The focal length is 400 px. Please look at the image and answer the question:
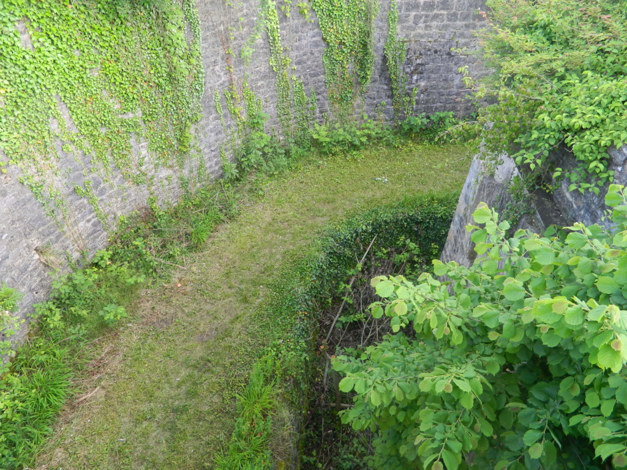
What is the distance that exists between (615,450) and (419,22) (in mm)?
8983

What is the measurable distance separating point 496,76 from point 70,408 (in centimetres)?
613

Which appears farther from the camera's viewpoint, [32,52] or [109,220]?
[109,220]

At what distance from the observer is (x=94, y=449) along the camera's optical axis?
3.85 meters

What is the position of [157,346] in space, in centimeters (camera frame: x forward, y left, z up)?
(484, 192, -137)

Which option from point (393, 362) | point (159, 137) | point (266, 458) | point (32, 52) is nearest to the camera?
point (393, 362)

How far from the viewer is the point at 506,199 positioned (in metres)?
4.40

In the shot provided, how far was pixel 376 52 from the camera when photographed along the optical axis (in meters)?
8.71

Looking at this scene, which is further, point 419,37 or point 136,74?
point 419,37

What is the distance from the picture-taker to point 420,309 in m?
2.21

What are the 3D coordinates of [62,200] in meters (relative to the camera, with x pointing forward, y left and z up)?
(5.05, 3.21, 0.44)

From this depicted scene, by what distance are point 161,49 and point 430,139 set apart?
597cm

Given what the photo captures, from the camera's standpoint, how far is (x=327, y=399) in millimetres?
5059

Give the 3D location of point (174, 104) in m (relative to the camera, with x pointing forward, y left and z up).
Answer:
(6.38, 2.25, 2.11)

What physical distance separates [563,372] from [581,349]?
37 cm

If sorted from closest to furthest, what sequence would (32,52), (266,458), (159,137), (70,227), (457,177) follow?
(266,458) → (32,52) → (70,227) → (159,137) → (457,177)

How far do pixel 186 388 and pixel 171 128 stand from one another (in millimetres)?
4128

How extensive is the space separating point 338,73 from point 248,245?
4571mm

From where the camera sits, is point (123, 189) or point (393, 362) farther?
point (123, 189)

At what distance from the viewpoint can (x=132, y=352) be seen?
15.6ft

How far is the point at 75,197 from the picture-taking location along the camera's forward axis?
17.2 feet

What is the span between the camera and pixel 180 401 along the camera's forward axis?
427 cm

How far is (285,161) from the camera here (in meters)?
8.11
